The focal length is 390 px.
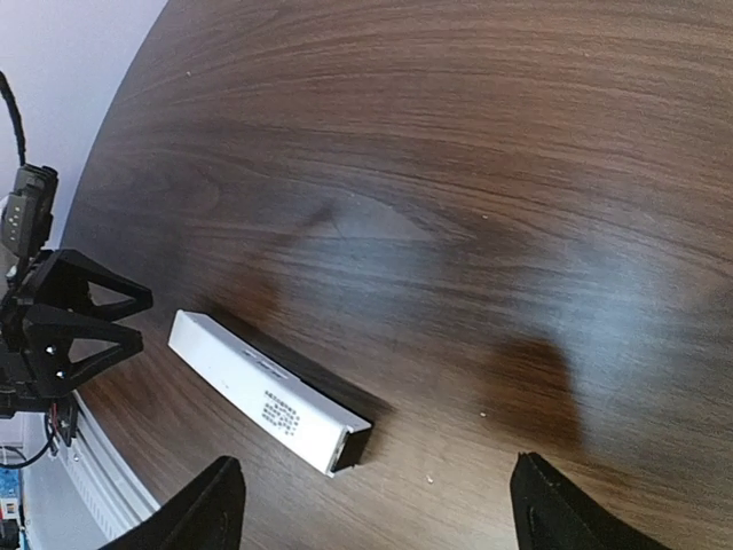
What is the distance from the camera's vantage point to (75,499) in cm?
34.8

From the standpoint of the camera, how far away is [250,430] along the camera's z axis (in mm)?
226

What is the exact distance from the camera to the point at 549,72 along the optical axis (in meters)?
0.179

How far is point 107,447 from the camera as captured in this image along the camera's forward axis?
0.318 meters

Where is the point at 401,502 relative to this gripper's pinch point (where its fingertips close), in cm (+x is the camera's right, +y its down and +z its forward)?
(1.3, 6.1, 8.0)

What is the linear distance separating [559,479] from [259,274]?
0.701 ft

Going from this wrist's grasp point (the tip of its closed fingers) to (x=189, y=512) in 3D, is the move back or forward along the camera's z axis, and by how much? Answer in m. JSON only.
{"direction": "back", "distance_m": 0.030}

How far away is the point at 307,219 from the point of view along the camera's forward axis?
23.6 centimetres

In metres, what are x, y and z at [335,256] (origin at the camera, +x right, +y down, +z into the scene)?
(-0.021, -0.009, 0.221)

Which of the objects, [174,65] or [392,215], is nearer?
[392,215]

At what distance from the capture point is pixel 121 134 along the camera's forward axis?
0.442 metres

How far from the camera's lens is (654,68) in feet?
0.492

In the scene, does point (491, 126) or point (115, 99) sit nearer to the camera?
point (491, 126)

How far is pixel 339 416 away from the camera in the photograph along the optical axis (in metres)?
0.178

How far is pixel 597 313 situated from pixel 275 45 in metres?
0.327

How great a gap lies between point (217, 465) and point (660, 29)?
28.5 centimetres

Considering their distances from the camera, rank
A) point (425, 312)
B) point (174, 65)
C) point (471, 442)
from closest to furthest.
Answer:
point (471, 442) → point (425, 312) → point (174, 65)

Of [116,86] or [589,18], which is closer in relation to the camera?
[589,18]

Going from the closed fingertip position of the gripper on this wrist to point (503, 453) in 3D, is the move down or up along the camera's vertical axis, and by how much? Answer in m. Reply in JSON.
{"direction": "down", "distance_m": 0.027}

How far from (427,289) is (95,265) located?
235 mm

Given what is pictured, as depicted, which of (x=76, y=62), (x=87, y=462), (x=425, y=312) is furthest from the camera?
(x=76, y=62)

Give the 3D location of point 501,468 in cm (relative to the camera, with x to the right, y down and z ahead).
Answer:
(5.9, 8.9, 15.5)

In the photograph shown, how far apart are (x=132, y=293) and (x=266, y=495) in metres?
0.171

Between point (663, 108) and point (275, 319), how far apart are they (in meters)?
0.251

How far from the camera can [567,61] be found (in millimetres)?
175

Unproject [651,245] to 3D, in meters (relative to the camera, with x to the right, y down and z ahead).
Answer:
(0.124, -0.012, 0.142)

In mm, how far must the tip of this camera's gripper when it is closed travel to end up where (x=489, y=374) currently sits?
92
